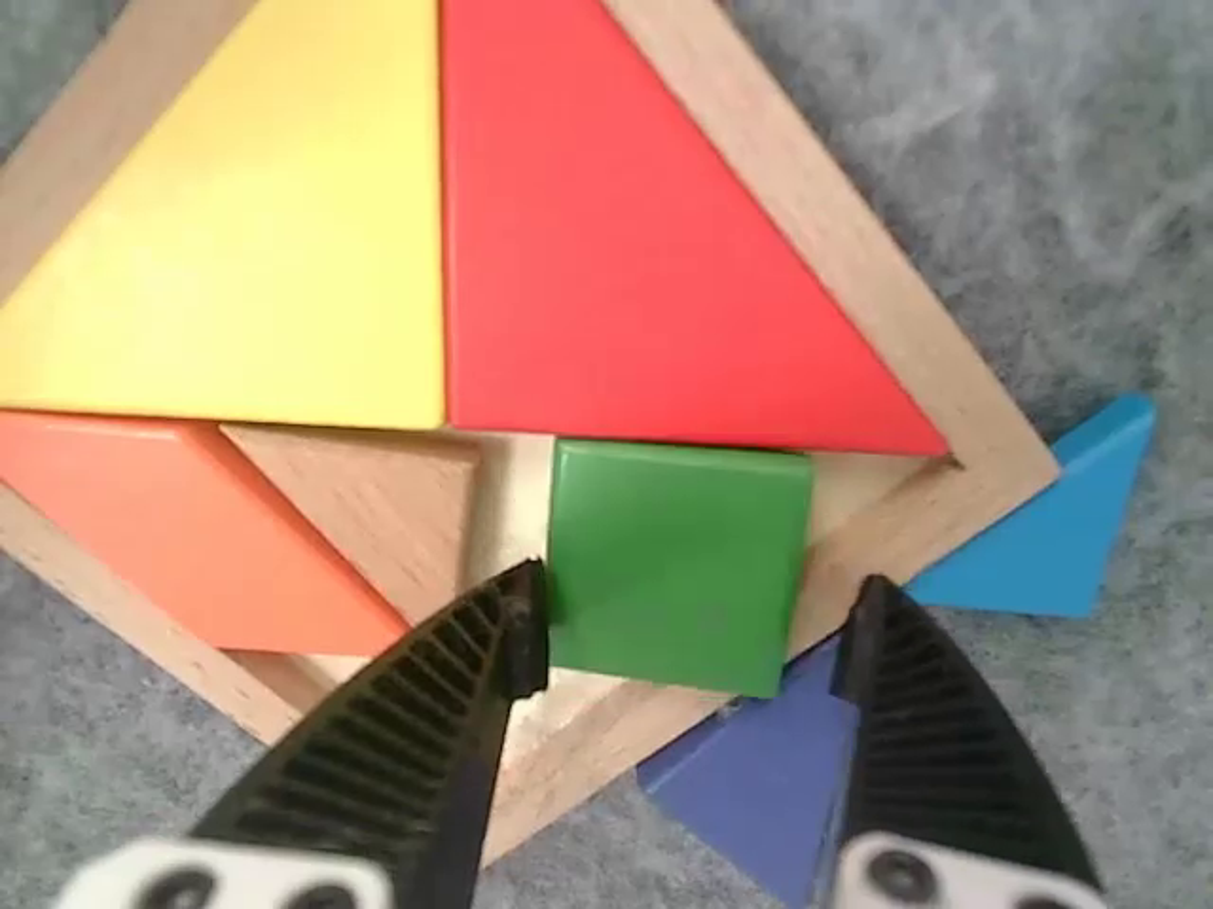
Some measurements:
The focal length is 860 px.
Using screen coordinates where y increases downward, is the dy needed to move a cursor from the red triangle at pixel (630, 302) to the green square positive or negative? positive
Would shifting the blue triangle at pixel (1037, 563) to the left, in the camera's view, reduce its clearance from the green square? yes
A box must be placed so both the blue triangle at pixel (1037, 563) and the green square are to its left in the image. Which one should it sit just beside, the green square or the blue triangle at pixel (1037, 563)? the blue triangle
